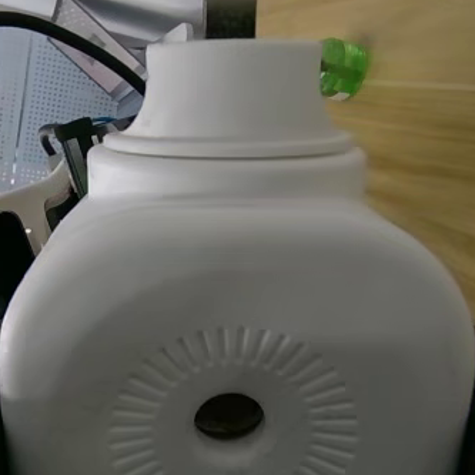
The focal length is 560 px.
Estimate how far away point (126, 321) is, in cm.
6.2
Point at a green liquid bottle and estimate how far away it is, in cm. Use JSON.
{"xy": [344, 60], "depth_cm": 43.2}
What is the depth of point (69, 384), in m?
0.063
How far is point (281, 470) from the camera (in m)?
0.068
